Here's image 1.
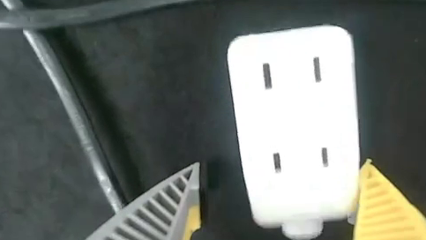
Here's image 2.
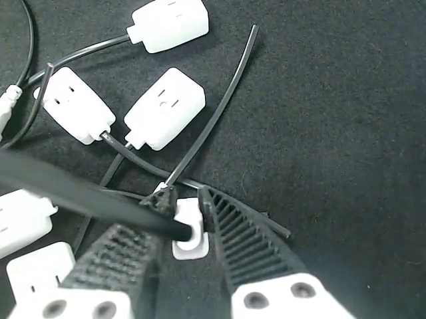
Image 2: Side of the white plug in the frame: left.
